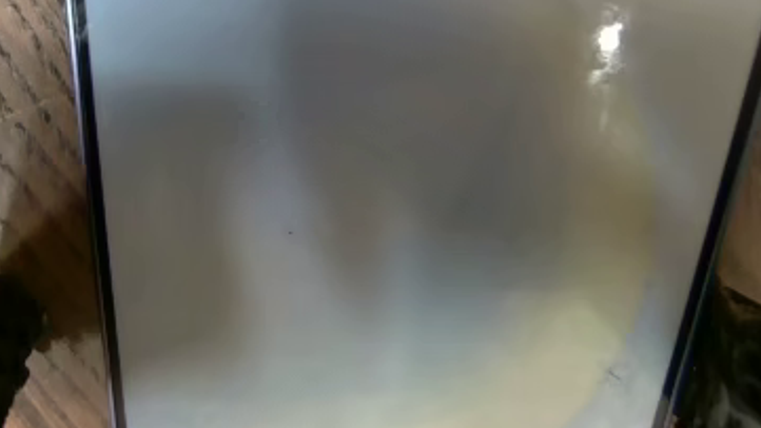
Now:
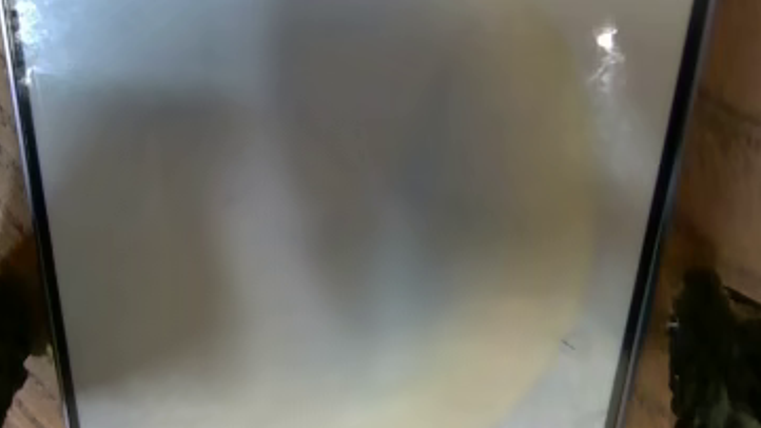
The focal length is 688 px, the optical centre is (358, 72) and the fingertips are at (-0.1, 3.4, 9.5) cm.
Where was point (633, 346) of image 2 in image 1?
[676, 379]
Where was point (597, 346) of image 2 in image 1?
[641, 377]
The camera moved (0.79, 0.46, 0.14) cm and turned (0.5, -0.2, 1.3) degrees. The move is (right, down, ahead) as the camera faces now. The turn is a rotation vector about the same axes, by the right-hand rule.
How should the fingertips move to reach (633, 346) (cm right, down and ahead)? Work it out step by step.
In image 1: (676, 379)
Lens distortion: small
Without the rotation = (676, 379) rotated by (-0.5, 0.2, -1.3) degrees = (687, 379)
Disparity in x = 687 − 633 = 54 px
Pixels from centre = 687 − 358 = 329 px
Depth = (focal length × move right − pixels from centre × move ahead) ÷ disparity = (688 × 0.79 − 329 × 0.14) ÷ 54 = (543.52 − 46.06) ÷ 54 = 497.46 ÷ 54 = 9.2 cm
Right of the camera = (x − centre x) × depth ÷ focal length = (633 − 358) × 9.2 ÷ 688 = 3.7 cm
Down from the camera = (y − centre y) × depth ÷ focal length = (346 − 72) × 9.2 ÷ 688 = 3.7 cm
Offset = (right, down, depth) − fingertips = (3.7, 3.7, 9.2) − (-0.1, 3.4, 9.5) = (3.8, 0.3, -0.3) cm
Between the fingers? maybe
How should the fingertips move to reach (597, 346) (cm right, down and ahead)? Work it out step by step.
In image 1: (641, 377)
Lens distortion: small
Without the rotation = (641, 377) rotated by (-0.5, 0.2, -1.3) degrees = (652, 378)
Disparity in x = 652 − 597 = 55 px
Pixels from centre = 652 − 358 = 294 px
Depth = (focal length × move right − pixels from centre × move ahead) ÷ disparity = (688 × 0.79 − 294 × 0.14) ÷ 55 = (543.52 − 41.16) ÷ 55 = 502.36 ÷ 55 = 9.1 cm
Right of the camera = (x − centre x) × depth ÷ focal length = (597 − 358) × 9.1 ÷ 688 = 3.2 cm
Down from the camera = (y − centre y) × depth ÷ focal length = (346 − 72) × 9.1 ÷ 688 = 3.6 cm
Offset = (right, down, depth) − fingertips = (3.2, 3.6, 9.1) − (-0.1, 3.4, 9.5) = (3.3, 0.2, -0.4) cm
Between the fingers? maybe
